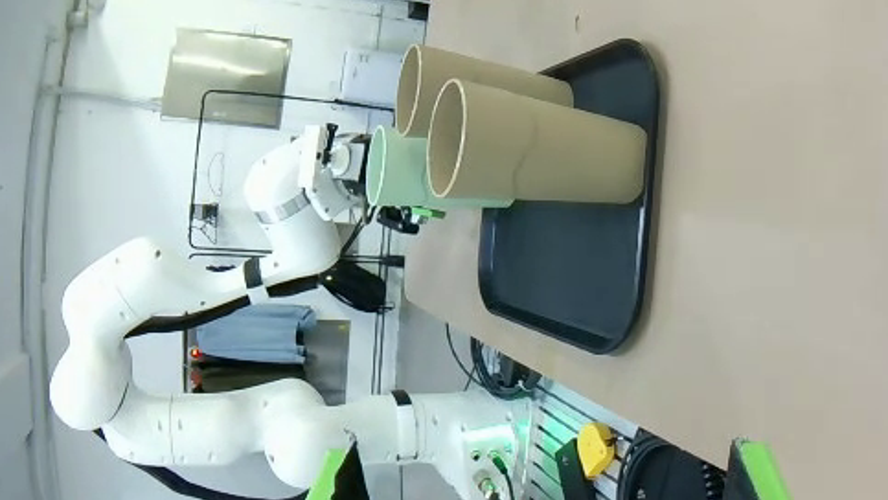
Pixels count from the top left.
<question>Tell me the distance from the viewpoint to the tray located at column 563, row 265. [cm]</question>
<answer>about 63.3 cm</answer>
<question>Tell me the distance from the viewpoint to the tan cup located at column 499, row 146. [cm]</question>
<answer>about 44.4 cm</answer>
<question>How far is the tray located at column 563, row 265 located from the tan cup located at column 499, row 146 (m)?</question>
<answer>about 0.211 m</answer>
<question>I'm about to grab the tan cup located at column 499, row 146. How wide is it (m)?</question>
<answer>about 0.072 m</answer>
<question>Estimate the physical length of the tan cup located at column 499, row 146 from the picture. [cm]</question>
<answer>about 16.8 cm</answer>
